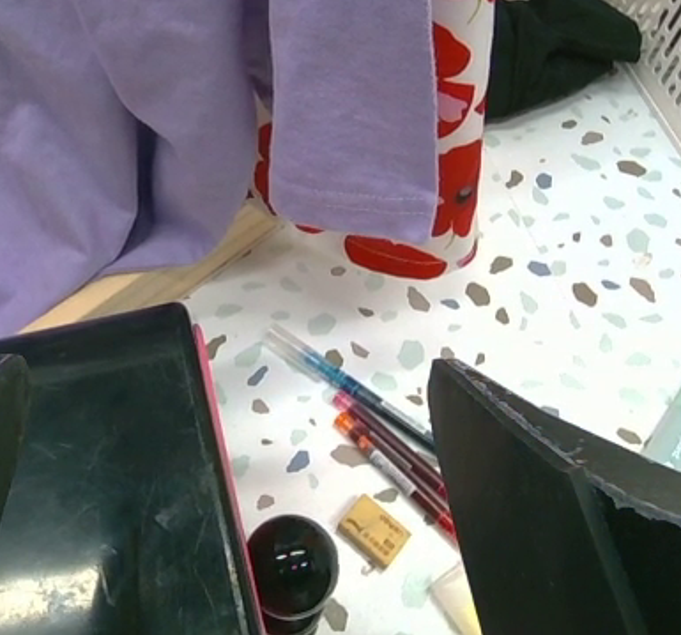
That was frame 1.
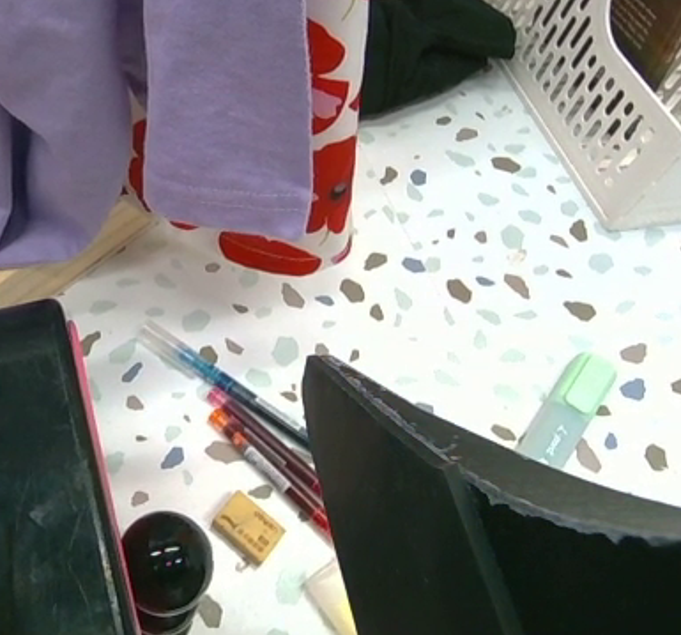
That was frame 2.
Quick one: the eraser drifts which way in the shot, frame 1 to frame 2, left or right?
left
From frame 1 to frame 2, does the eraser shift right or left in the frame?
left
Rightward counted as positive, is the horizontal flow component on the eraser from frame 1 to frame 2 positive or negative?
negative
